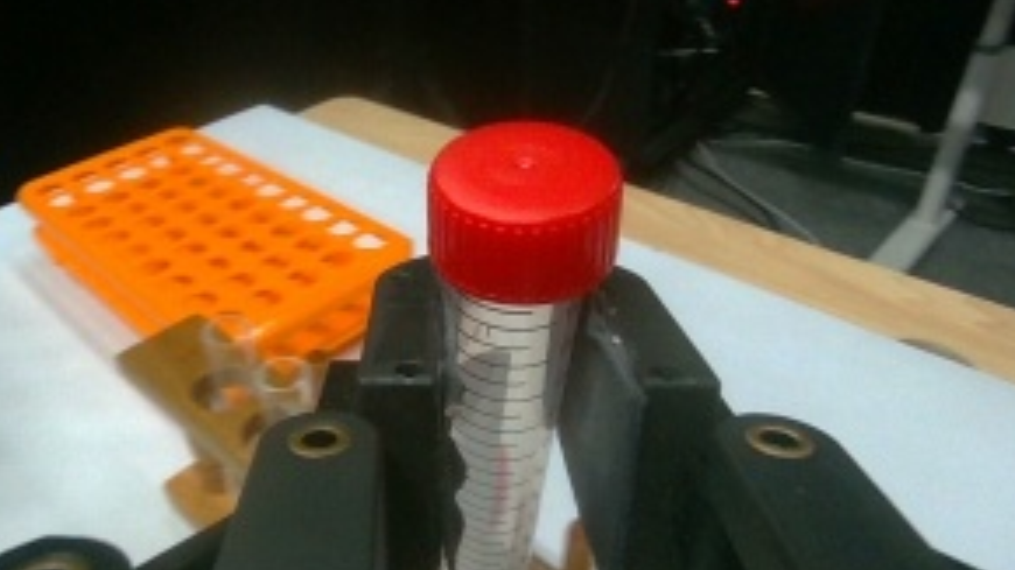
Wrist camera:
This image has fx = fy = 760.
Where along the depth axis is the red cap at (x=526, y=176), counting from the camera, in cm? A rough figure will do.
7cm

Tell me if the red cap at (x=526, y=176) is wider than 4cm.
no

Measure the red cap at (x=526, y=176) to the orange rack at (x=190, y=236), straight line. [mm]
369mm

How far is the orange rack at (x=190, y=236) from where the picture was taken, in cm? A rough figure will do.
41cm

